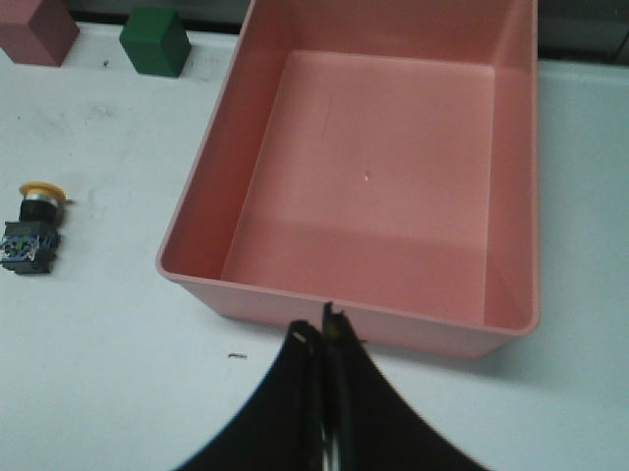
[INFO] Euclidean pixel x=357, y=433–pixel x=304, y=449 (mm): 8
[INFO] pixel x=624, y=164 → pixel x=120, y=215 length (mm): 465
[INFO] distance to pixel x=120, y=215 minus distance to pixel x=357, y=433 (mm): 390
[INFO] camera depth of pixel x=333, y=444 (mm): 93
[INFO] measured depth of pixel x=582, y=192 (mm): 430
